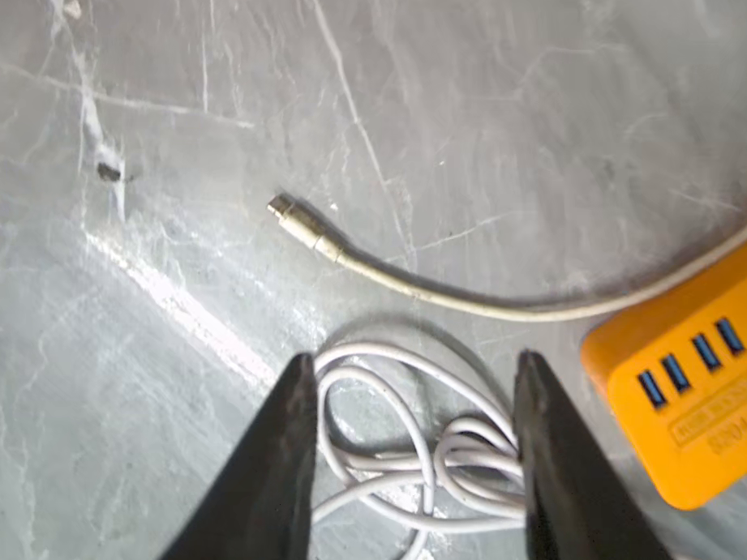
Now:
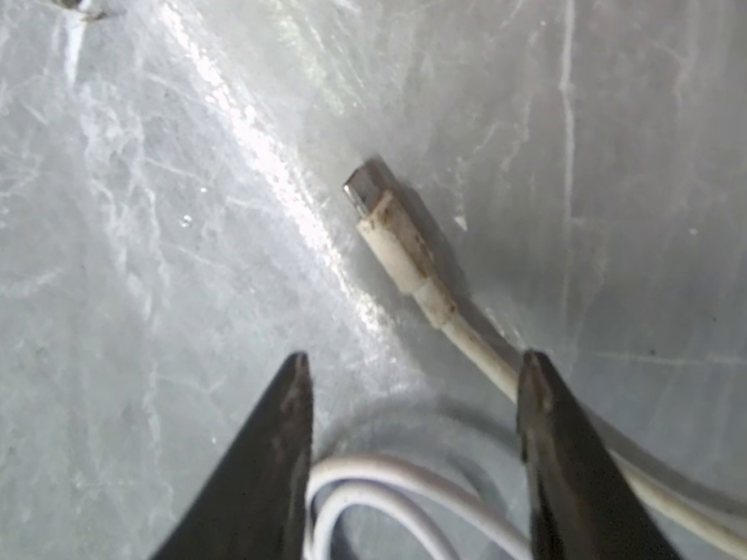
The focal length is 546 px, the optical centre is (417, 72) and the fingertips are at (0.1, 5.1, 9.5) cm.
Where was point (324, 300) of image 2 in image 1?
[280, 283]
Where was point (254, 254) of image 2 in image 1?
[236, 272]
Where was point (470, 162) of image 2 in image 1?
[327, 174]
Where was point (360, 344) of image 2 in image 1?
[308, 298]
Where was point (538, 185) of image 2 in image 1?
[363, 172]
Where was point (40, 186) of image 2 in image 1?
[117, 283]
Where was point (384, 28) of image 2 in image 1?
[267, 128]
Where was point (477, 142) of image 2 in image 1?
[327, 163]
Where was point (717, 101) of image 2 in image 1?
[425, 99]
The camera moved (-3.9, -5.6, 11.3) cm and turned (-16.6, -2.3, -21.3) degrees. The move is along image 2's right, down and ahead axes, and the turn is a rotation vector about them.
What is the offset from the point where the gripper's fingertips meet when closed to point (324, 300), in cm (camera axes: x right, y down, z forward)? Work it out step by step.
Match in image 1: (280, 283)
Lens distortion: small
Without the rotation = (280, 283) rotated by (16.6, 2.3, 21.3) degrees = (274, 62)
Disparity in y = 62 - 300 = -238 px
Pixels from centre = 62 - 72 = -10 px
Depth = (focal length * move down - pixels from centre * move ahead) / disparity = (546 * (-5.6) - (-10) * 11.3) / (-238) = (-3057.6 - (-113)) / (-238) = -2944.6 / (-238) = 12.4 cm
Right of the camera ~ -2.1 cm
Down from the camera ~ 4.8 cm
Offset = (right, down, depth) - fingertips = (-2.1, 4.8, 12.4) - (0.1, 5.1, 9.5) = (-2.2, -0.3, 2.9) cm
Is that point where the fingertips would close? no
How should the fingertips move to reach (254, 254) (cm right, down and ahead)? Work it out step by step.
Match in image 1: (236, 272)
Lens distortion: small
Without the rotation = (236, 272) rotated by (16.6, 2.3, 21.3) degrees = (238, 38)
Disparity in y = 38 - 254 = -216 px
Pixels from centre = 38 - 72 = -34 px
Depth = (focal length * move down - pixels from centre * move ahead) / disparity = (546 * (-5.6) - (-34) * 11.3) / (-216) = (-3057.6 - (-384.2)) / (-216) = -2673.4 / (-216) = 12.4 cm
Right of the camera ~ -3.7 cm
Down from the camera ~ 3.8 cm
Offset = (right, down, depth) - fingertips = (-3.7, 3.8, 12.4) - (0.1, 5.1, 9.5) = (-3.8, -1.3, 2.9) cm
Is that point where the fingertips would close? no
